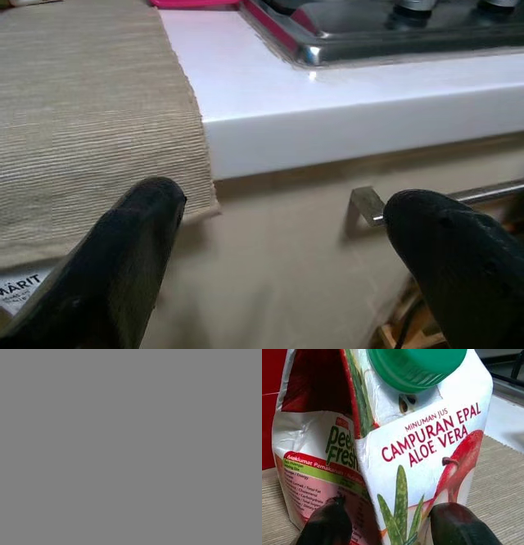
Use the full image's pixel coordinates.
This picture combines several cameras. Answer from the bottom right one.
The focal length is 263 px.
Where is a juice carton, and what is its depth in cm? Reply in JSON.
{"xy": [379, 467], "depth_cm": 8.5}
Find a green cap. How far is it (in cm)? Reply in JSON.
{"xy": [416, 358], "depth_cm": 7.2}
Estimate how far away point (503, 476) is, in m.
0.178
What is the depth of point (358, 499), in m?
0.102
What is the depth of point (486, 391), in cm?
11.0
